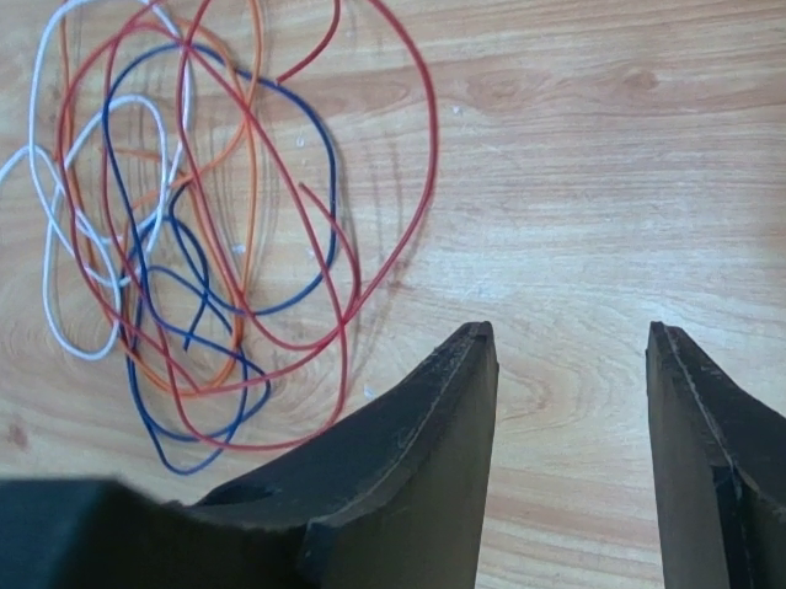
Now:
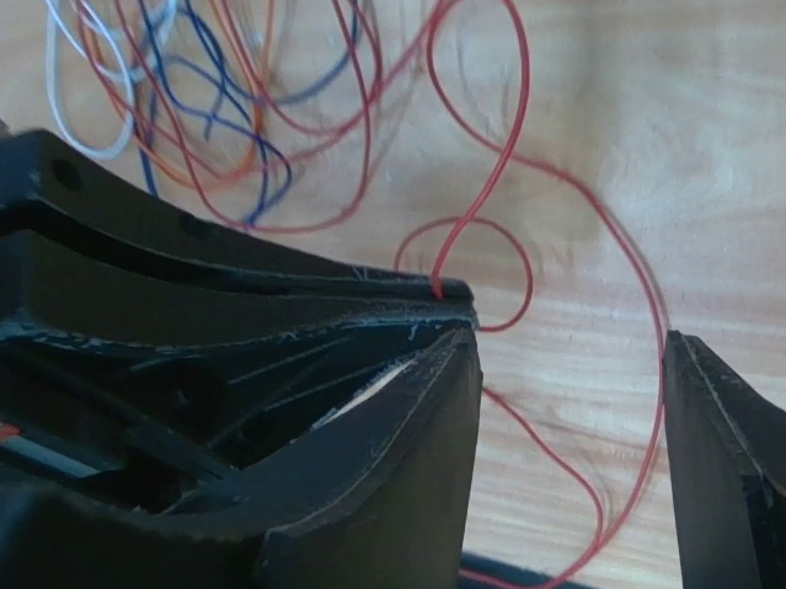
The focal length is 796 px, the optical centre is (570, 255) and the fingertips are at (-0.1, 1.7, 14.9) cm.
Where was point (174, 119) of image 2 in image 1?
[158, 326]
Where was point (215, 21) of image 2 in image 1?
[200, 231]
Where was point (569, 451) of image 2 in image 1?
out of view
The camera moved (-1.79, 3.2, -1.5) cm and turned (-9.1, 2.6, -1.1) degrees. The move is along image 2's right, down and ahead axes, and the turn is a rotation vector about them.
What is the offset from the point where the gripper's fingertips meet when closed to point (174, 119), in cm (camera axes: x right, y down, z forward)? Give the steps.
In image 1: (158, 326)
Lens distortion: small
Corrected for the turn = (158, 326) rotated by (9.1, -2.6, 1.1) degrees = (111, 191)
Disparity in y = 191 - 119 = 72 px
Pixels from centre = 191 - 255 = -64 px
Depth = (focal length · move down - pixels from centre · move ahead) / disparity = (796 · 3.2 - (-64) · (-1.5)) / 72 = (2547.2 - 96) / 72 = 2451.2 / 72 = 34.0 cm
Right of the camera ≈ -17.1 cm
Down from the camera ≈ -5.8 cm
From the fingertips = (right, down, depth) - fingertips = (-17.1, -5.8, 34.0) - (-0.1, 1.7, 14.9) = (-17.0, -7.5, 19.1) cm
Would closing now pinch that exact spot? no
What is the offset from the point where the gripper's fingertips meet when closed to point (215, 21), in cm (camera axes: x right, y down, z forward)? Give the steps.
In image 1: (200, 231)
Lens distortion: small
Corrected for the turn = (200, 231) rotated by (9.1, -2.6, 1.1) degrees = (149, 93)
Disparity in y = 93 - 21 = 72 px
Pixels from centre = 93 - 255 = -162 px
Depth = (focal length · move down - pixels from centre · move ahead) / disparity = (796 · 3.2 - (-162) · (-1.5)) / 72 = (2547.2 - 243) / 72 = 2304.2 / 72 = 32.0 cm
Right of the camera = (x - centre x) · depth / focal length = (215 - 570) · 32.0 / 796 = -14.3 cm
Down from the camera = (y - centre y) · depth / focal length = (21 - 255) · 32.0 / 796 = -9.4 cm
From the fingertips = (right, down, depth) - fingertips = (-14.3, -9.4, 32.0) - (-0.1, 1.7, 14.9) = (-14.2, -11.1, 17.1) cm
Would closing now pinch that exact spot? no
